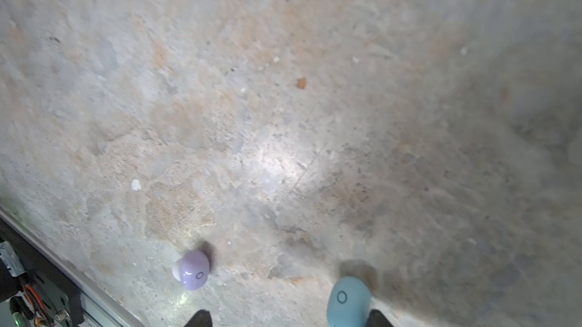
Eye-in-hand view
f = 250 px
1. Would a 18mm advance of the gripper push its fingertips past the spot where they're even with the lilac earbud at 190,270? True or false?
False
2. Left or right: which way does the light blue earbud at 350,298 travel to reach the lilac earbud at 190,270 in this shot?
Left
